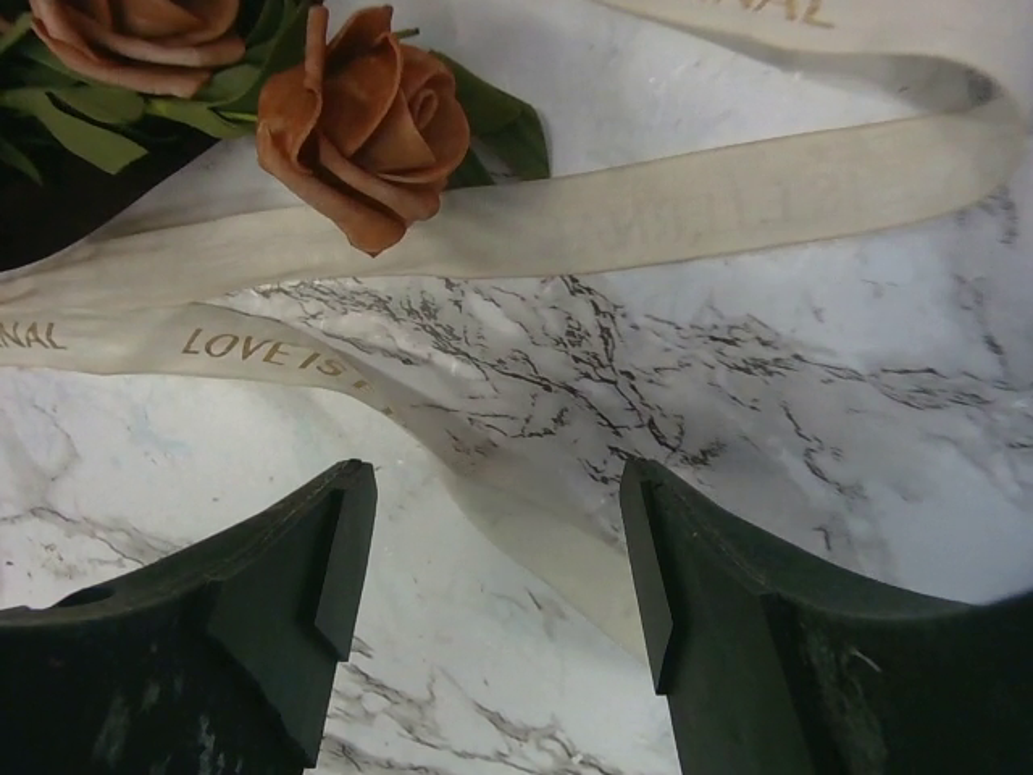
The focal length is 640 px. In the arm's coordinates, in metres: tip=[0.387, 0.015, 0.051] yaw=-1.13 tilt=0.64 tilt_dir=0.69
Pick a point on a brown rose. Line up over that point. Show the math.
Brown rose: at (365, 129)
Where the gripper would land: (524, 428)
Gap right in the image ≈ -0.018 m
Gap up in the image ≈ 0.074 m
Image right, in the arm's axes = (cos(yaw), sin(yaw)) = (cos(-1.13), sin(-1.13)) = (0.427, -0.904)
Image up, in the arm's axes = (-sin(yaw), cos(yaw)) = (0.904, 0.427)
Move = gap right × image right + gap up × image up = -0.018 × (0.427, -0.904) + 0.074 × (0.904, 0.427) = (0.059, 0.048) m
New position = tip + move = (0.387, 0.015) + (0.059, 0.048) = (0.446, 0.063) m
Distance to move = √(0.059² + 0.048²) = 0.076 m
Lined up to begin with (within 0.02 m)? 0.076 ≥ 0.02, so no
